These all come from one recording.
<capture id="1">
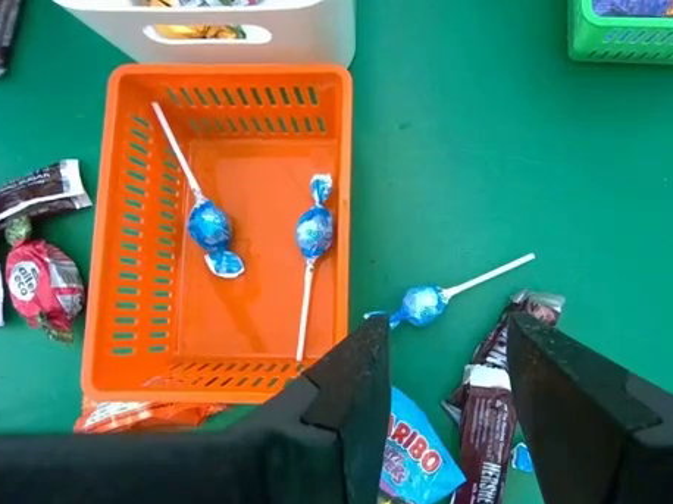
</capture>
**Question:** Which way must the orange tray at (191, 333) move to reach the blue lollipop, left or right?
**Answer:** right

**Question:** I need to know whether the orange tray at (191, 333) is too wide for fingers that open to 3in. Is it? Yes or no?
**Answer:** yes

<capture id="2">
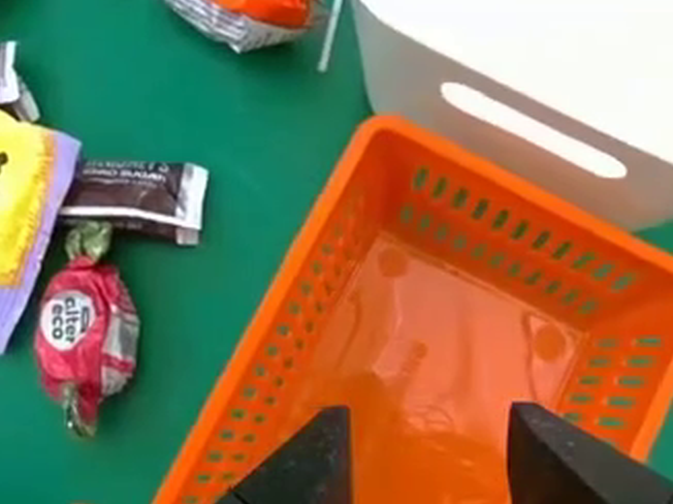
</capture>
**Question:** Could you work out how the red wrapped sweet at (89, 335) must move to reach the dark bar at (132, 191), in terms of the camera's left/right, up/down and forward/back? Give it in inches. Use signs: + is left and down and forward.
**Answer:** (-0.4, -2.0, +0.4)

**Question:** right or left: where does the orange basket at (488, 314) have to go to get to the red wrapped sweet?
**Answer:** left

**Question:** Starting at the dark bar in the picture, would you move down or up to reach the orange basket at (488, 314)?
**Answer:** down

